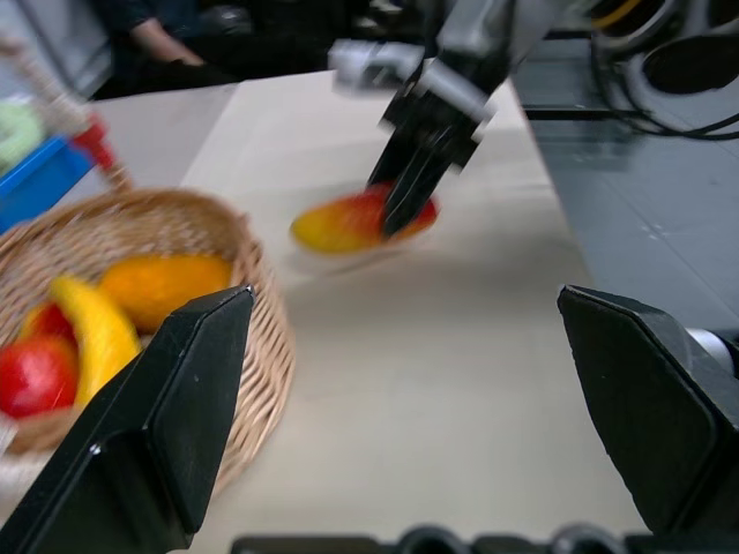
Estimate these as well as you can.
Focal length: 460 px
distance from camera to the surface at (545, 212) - 15.3 inches
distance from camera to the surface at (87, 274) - 13.1 inches
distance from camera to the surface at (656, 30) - 11.3 inches
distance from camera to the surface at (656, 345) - 2.8 inches
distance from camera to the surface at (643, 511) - 2.9 inches
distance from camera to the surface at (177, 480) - 2.5 inches
